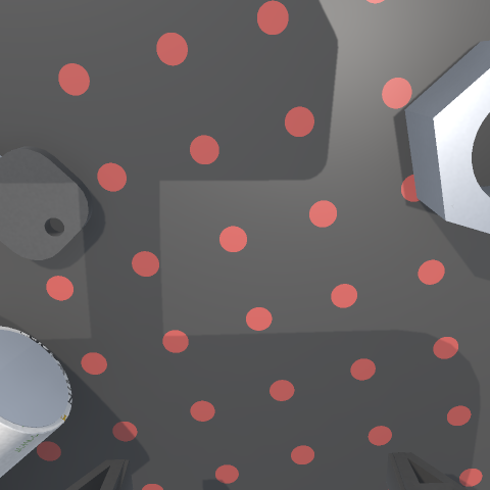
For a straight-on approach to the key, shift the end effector 48 millimeters to the left and 53 millimeters up.
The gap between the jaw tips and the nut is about 77 millimeters.
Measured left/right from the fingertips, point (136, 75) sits 23 millimeters to the left.
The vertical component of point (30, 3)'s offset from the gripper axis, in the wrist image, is 87 millimeters up.
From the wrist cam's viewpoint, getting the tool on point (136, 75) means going up.
